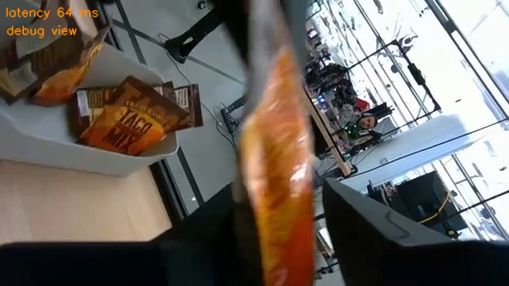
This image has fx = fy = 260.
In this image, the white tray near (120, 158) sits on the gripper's left.
